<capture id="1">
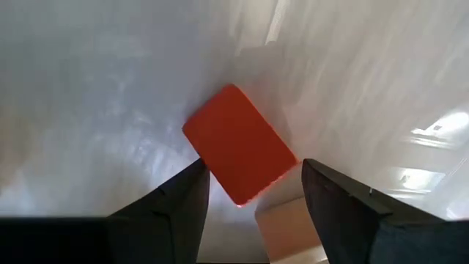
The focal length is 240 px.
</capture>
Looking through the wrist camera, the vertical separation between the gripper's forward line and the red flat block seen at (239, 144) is 0.02 m up.
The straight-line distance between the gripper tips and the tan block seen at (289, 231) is 0.04 m.
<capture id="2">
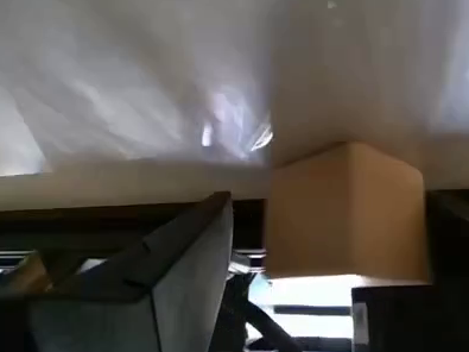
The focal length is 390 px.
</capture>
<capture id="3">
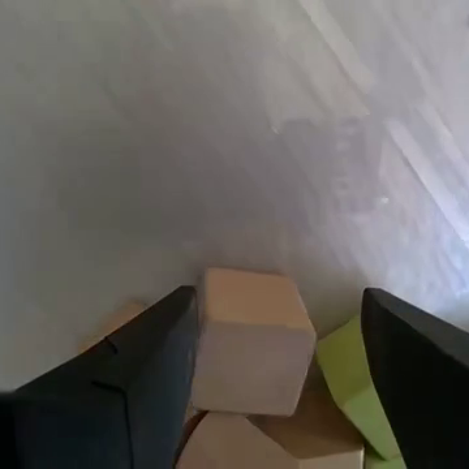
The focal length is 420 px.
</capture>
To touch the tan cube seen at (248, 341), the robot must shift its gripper 0.01 m left, 0.01 m down and 0.00 m back.
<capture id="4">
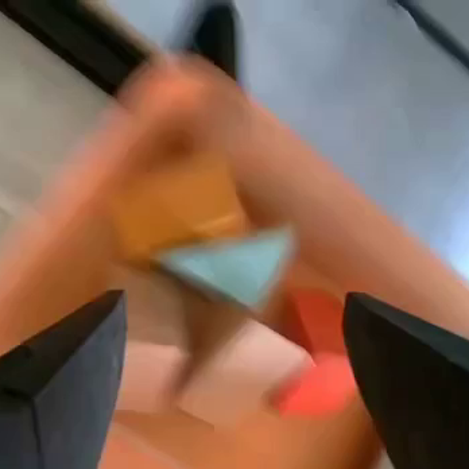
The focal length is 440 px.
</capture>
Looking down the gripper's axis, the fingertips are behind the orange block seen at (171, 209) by 0.07 m.
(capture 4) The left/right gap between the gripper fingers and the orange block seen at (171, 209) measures 0.02 m left.
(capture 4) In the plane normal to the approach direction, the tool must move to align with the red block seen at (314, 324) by 0.04 m right and 0.04 m down.
